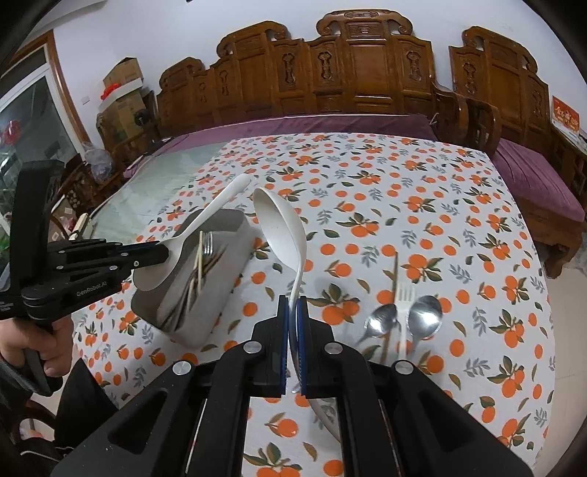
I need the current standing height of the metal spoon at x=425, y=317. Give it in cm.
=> Approximately 2.1 cm
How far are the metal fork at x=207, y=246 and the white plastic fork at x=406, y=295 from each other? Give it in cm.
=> Approximately 31.3 cm
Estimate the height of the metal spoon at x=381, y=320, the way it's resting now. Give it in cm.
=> Approximately 1.8 cm
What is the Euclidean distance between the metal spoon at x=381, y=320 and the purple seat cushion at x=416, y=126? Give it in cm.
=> Approximately 99.2 cm
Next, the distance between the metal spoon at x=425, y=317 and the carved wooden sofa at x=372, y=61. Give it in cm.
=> Approximately 125.0 cm
